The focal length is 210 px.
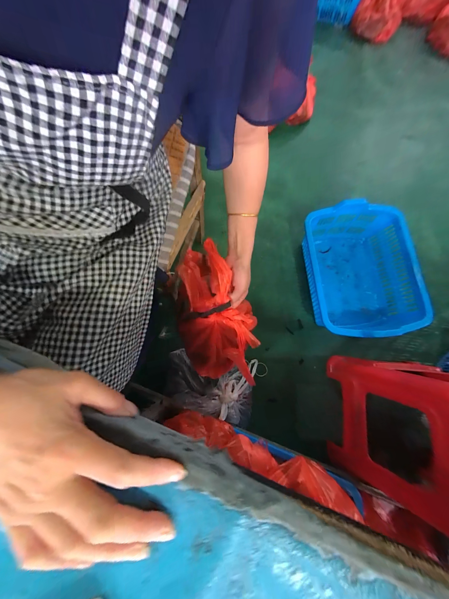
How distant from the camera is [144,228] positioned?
0.36 meters

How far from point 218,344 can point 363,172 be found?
1.46 metres

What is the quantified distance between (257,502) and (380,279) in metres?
1.07

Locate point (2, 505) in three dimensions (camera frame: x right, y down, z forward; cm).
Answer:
(-13.9, 12.9, 13.4)

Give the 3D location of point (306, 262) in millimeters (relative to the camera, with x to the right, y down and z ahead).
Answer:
(373, -167, 975)

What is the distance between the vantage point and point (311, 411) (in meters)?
0.86

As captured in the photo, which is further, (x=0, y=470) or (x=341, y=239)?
(x=341, y=239)

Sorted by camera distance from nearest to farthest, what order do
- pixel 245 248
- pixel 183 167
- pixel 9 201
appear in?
pixel 9 201
pixel 245 248
pixel 183 167

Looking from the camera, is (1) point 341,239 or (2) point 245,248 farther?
(1) point 341,239

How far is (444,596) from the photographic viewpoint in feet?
0.50

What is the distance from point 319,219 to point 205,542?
3.317 ft

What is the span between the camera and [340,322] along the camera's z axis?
2.995 feet

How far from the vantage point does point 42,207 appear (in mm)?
259

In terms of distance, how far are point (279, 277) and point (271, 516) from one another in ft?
2.99

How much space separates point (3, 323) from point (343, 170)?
178.1 centimetres

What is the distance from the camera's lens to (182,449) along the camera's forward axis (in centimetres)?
17.5

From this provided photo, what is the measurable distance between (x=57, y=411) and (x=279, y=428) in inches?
35.30

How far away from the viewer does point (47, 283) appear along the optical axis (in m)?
0.33

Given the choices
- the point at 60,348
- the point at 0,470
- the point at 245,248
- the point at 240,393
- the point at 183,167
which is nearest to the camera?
the point at 0,470

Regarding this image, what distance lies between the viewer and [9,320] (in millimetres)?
299

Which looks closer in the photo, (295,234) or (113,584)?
(113,584)

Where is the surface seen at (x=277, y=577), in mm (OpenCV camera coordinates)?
(37, 197, 152)

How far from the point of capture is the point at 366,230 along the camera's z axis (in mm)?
1009
